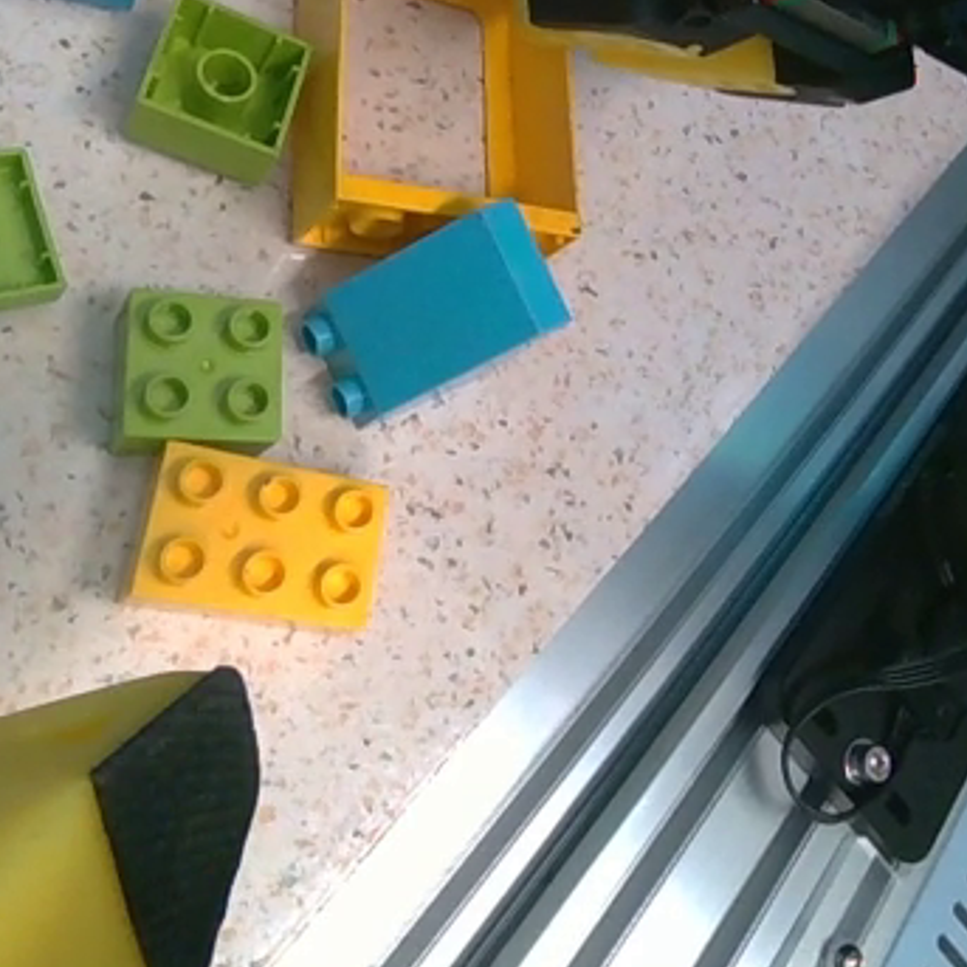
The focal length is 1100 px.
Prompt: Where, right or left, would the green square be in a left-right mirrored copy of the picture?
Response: right

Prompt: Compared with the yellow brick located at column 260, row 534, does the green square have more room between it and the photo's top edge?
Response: no

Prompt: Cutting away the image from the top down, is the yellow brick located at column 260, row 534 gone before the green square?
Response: no

